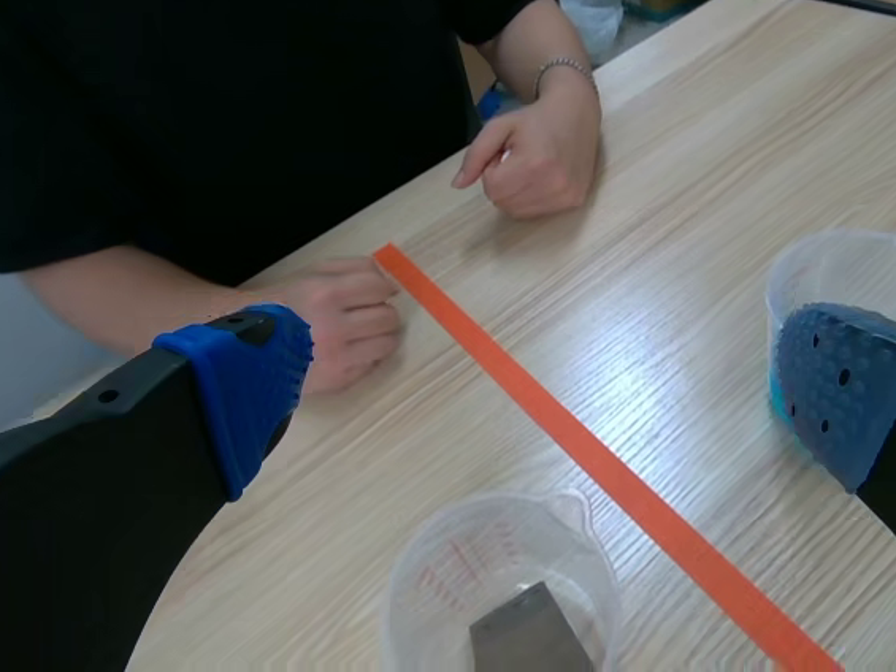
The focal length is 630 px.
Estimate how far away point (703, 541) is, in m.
0.319
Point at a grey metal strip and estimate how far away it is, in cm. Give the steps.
Location: (532, 634)
Endpoints: (470, 626), (570, 626)
Size in pixels = 570 - 470 = 100 px
Real size ≈ 4.9 cm
Distance from the camera = focal length × real size / size in pixels = 630 × 4.9 / 100 = 30.9 cm
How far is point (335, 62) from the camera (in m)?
0.526
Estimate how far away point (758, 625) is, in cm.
28.8
